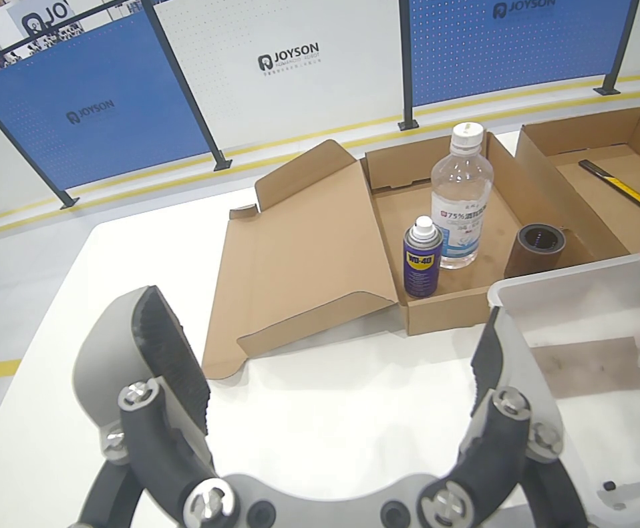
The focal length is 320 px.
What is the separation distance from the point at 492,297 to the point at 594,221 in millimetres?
207

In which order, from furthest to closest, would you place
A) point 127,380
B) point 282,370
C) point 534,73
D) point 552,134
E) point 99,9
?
point 534,73 > point 99,9 > point 552,134 > point 282,370 > point 127,380

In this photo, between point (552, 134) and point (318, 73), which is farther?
point (318, 73)

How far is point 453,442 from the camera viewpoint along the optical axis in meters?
0.296

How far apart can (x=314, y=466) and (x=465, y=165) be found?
0.352m

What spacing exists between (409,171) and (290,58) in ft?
6.712

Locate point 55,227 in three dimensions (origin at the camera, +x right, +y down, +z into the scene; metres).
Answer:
(-2.165, -0.301, 2.592)

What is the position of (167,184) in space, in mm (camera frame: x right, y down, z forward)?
(-1216, -632, 2592)

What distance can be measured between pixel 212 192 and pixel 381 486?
235.0cm

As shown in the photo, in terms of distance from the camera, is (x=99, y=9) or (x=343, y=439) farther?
(x=99, y=9)

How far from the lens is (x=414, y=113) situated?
2481mm

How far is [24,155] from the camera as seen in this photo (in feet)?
8.580

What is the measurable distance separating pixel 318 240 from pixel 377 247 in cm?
10.5

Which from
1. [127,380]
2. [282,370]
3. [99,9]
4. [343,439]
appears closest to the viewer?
[127,380]

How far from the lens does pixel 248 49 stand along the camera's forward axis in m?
2.147

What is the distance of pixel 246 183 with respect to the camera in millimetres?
2331

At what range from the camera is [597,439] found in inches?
10.61

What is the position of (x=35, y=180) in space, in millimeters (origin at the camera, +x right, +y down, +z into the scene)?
(-2579, -763, 2861)

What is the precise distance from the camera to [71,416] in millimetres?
409

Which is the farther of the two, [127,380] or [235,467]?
[235,467]

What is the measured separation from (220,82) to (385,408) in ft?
8.288

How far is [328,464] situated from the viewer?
0.308 metres

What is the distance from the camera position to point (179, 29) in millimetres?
2064
